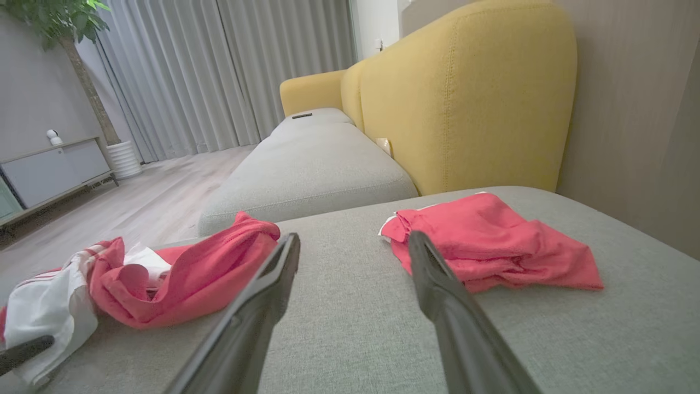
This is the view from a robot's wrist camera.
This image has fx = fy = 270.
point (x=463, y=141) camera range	566 mm.
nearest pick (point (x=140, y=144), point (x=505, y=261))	Point (x=505, y=261).
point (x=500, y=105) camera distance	530 mm.
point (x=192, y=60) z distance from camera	3098 mm.
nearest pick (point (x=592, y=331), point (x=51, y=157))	Point (x=592, y=331).
